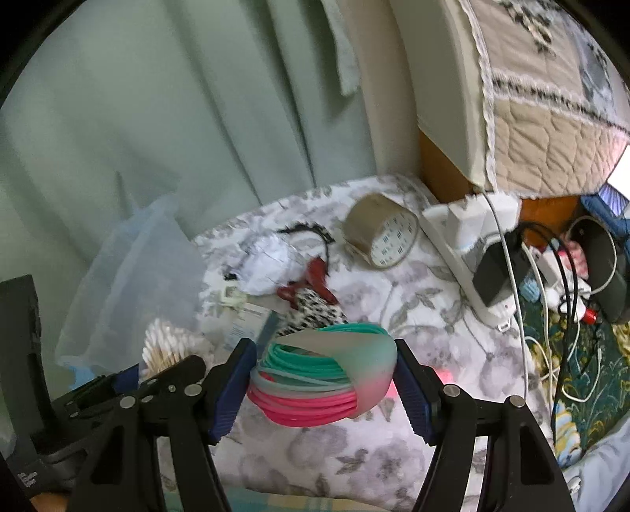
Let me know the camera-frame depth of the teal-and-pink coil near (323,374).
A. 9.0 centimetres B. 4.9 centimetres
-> A
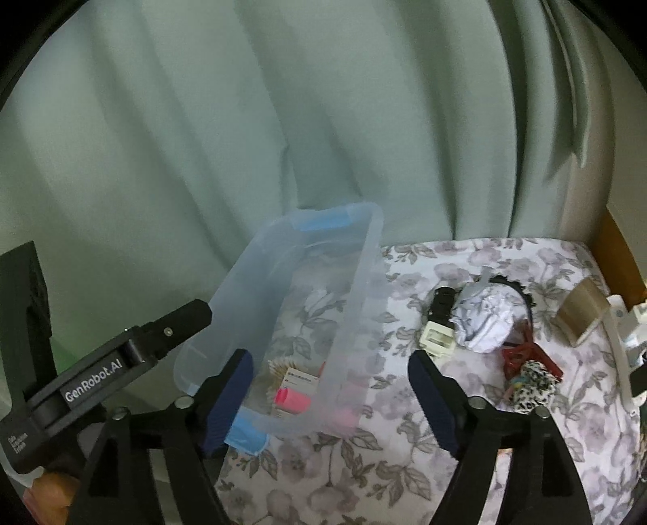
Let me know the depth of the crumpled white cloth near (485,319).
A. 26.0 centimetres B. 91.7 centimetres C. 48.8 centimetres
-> A
